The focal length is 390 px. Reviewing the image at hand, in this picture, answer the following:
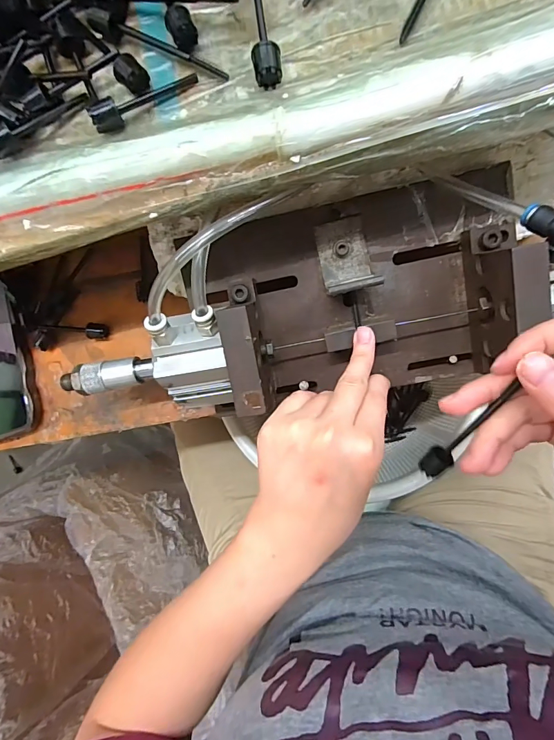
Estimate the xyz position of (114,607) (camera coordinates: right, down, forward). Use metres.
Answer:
(-0.255, 0.372, 0.606)

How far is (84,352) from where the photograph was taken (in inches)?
14.50

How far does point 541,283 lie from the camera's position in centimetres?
22.0

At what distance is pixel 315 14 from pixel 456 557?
40.4cm

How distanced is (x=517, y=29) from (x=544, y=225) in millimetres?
95

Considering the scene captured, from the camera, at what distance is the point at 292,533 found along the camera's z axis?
0.217m

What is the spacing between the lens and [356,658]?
21.9 cm

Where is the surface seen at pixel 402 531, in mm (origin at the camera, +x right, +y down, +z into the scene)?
(118, 152, 363)

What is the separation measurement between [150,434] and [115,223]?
692 millimetres

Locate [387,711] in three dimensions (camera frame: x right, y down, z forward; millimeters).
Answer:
(53, 166, 188)

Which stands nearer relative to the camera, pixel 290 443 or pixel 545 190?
pixel 290 443

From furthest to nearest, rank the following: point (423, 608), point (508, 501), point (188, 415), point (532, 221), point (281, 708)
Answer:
point (508, 501), point (188, 415), point (423, 608), point (532, 221), point (281, 708)

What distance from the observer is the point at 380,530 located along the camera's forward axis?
1.215ft

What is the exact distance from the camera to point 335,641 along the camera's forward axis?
0.786 feet

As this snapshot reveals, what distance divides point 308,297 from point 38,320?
0.848 ft

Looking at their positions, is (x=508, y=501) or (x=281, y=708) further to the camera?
(x=508, y=501)

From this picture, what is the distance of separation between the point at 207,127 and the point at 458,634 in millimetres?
323

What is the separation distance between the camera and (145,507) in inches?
25.19

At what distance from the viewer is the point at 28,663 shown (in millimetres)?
676

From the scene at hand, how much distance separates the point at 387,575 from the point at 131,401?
267mm

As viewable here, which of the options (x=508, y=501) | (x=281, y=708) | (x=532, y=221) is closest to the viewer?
(x=281, y=708)

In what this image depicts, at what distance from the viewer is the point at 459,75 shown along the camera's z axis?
0.612 ft

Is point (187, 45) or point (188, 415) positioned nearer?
point (187, 45)
